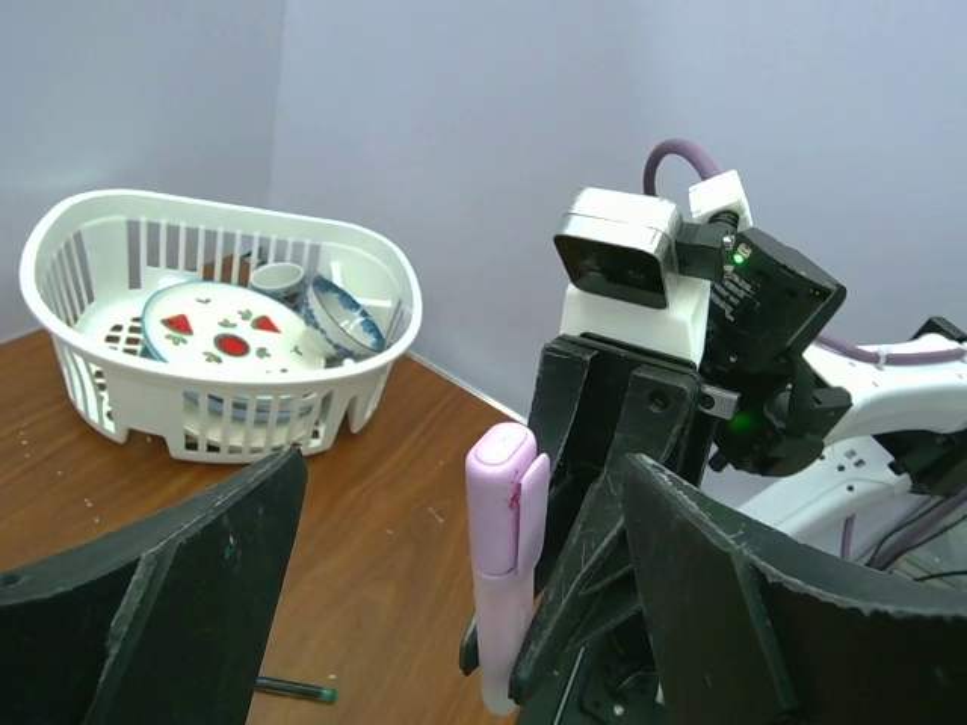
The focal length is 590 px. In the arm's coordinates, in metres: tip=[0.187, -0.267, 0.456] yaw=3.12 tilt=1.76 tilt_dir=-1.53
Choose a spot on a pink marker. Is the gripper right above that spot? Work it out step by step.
Pink marker: pixel (508, 479)
Where the gripper would land: (457, 472)
Gap right in the image ≈ 0.013 m
Gap up in the image ≈ 0.001 m
Image right, in the arm's axes = (cos(yaw), sin(yaw)) = (cos(3.12), sin(3.12)) = (-1.000, 0.022)
Image up, in the arm's axes = (-sin(yaw), cos(yaw)) = (-0.022, -1.000)
Move = gap right · image right + gap up · image up = 0.013 · (-1.000, 0.022) + 0.001 · (-0.022, -1.000) = (-0.013, -0.001) m
New position = tip + move = (0.187, -0.267) + (-0.013, -0.001) = (0.174, -0.268) m
Length of the move = √((-0.013)² + (-0.001)²) = 0.013 m
Lined up (within 0.02 m)? 0.013 < 0.02, so yes
